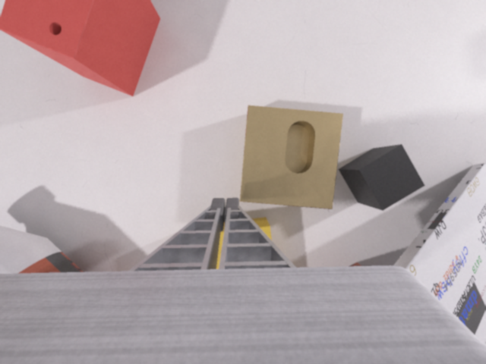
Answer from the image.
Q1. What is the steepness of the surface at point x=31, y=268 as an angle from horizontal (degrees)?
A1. 63 degrees

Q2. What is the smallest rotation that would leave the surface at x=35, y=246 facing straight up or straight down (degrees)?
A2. 87 degrees

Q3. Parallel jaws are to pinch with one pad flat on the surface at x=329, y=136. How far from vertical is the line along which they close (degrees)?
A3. 0 degrees

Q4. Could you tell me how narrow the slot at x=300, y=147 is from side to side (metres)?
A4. 0.021m

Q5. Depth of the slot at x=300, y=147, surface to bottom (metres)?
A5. 0.015m

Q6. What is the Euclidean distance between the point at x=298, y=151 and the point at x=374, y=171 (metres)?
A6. 0.056m

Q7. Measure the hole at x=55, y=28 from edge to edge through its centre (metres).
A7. 0.007m

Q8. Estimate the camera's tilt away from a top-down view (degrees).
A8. 4 degrees

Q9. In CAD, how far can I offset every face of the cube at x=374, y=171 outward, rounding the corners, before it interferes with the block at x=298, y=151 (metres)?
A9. 0.012m

